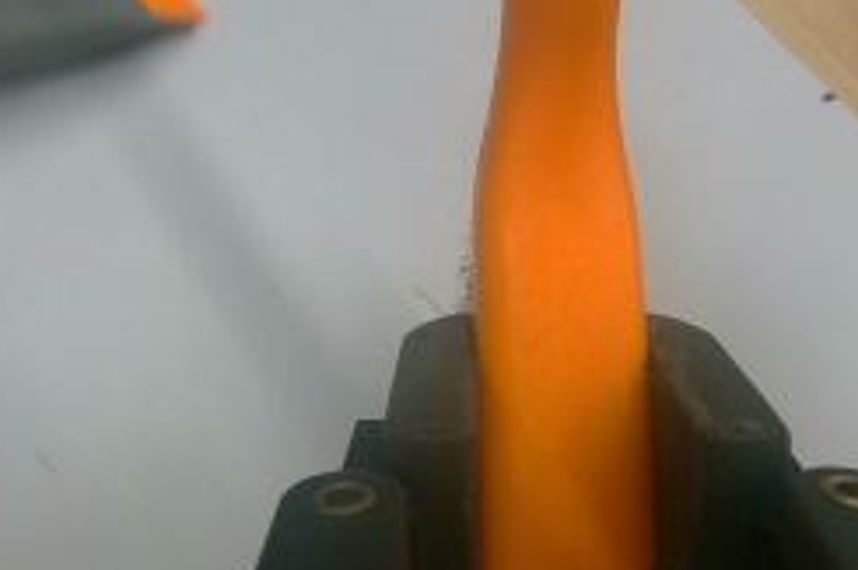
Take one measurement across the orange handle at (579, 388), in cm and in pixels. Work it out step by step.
True size ≈ 1.9 cm
Endpoints: (481, 388), (646, 388)
Apparent size = 646 - 481 = 165 px
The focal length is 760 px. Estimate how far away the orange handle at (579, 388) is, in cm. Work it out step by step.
Depth = focal length * true size / apparent size = 760 * 1.9 / 165 = 8.8 cm
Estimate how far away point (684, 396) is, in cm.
8.3
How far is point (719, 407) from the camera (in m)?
0.080
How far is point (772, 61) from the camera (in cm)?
28.8
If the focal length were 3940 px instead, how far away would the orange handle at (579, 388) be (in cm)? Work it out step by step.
Depth = focal length * true size / apparent size = 3940 * 1.9 / 165 = 45.4 cm
